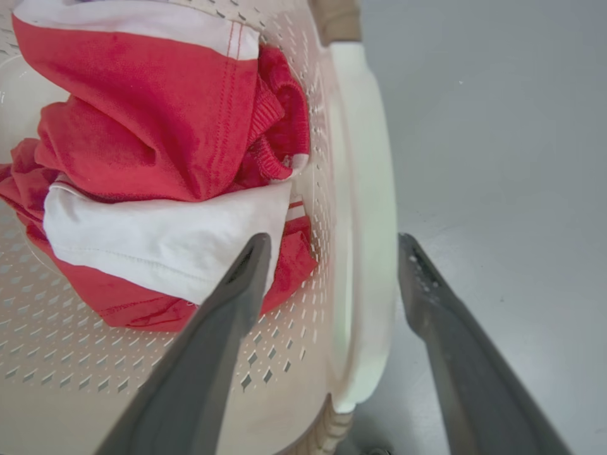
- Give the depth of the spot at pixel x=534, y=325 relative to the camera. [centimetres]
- I'd say 25.2 cm.
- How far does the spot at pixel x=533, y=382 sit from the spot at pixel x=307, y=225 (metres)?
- They're about 0.265 m apart.
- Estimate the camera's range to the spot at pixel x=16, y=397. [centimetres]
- Somewhere near 18.2 cm.
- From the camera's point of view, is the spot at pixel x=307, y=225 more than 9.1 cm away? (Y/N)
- Y
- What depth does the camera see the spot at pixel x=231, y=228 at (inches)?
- About 8.2 in from the camera.
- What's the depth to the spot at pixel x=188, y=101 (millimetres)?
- It's 190 mm away.
